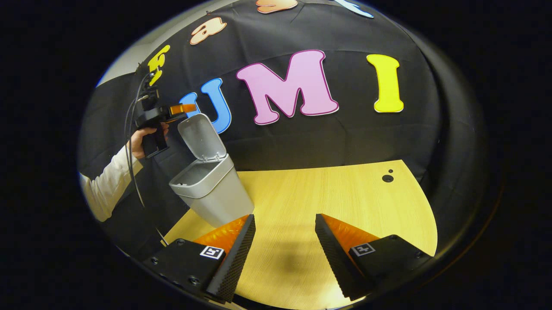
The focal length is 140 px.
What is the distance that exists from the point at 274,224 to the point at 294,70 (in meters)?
0.682

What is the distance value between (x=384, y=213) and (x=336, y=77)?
61.4 centimetres

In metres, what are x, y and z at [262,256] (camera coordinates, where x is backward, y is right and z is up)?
(-0.351, -0.051, -0.378)

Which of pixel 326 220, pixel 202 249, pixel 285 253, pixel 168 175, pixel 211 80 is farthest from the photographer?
pixel 168 175

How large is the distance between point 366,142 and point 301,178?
0.389 meters

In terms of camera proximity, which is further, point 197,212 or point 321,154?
point 321,154

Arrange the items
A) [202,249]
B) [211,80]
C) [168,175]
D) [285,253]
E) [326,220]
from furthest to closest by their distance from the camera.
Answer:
[168,175] → [211,80] → [285,253] → [326,220] → [202,249]

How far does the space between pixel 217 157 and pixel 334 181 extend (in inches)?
20.97

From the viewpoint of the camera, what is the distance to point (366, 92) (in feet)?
1.328

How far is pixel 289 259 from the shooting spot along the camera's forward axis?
32.3 centimetres

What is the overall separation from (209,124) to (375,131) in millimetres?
687

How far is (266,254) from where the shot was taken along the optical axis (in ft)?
1.173

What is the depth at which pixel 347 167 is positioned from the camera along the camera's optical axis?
0.664m

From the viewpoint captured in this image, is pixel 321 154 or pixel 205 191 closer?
pixel 205 191

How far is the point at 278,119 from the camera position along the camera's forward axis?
598 millimetres

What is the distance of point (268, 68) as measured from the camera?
1.467 feet

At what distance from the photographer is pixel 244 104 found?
1.948 feet

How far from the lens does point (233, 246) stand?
0.082m

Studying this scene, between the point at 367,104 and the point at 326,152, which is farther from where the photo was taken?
the point at 326,152

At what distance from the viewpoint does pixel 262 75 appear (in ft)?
1.543

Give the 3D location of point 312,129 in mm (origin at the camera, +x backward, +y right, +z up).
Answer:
(-588, 154, 148)

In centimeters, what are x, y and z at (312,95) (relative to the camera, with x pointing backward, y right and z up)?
(-48.5, 14.2, 28.5)

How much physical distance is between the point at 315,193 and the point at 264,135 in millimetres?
396
